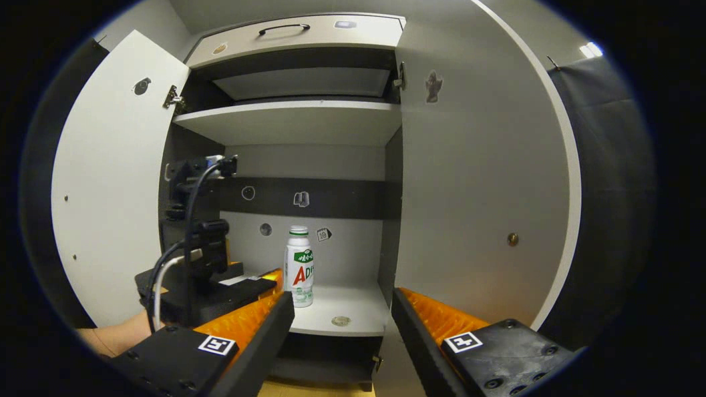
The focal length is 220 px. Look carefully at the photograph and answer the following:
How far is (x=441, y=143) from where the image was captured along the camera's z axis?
18.6 centimetres

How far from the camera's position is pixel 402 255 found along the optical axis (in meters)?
0.30

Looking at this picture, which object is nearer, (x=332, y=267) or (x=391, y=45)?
(x=391, y=45)

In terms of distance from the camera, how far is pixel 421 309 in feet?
0.35

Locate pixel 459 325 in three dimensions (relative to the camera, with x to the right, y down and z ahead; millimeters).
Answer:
(55, 72, 79)

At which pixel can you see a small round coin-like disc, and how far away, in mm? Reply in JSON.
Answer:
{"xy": [340, 320], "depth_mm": 378}

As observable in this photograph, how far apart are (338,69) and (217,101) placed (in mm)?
367

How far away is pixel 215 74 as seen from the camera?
358 millimetres

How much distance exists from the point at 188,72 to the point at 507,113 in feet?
1.91

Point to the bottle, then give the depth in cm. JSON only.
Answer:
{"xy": [299, 267], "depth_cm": 40.7}

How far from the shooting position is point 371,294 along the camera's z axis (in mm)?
516

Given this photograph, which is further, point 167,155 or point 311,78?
point 311,78

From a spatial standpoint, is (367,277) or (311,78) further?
(367,277)

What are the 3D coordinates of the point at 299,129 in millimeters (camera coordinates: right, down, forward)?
(-120, -181, 454)

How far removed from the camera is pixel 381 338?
359 millimetres

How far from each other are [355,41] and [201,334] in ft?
1.63

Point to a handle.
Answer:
(285, 27)

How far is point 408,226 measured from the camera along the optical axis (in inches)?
11.17

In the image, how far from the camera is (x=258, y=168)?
0.60 meters

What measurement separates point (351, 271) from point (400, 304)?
20.32 inches
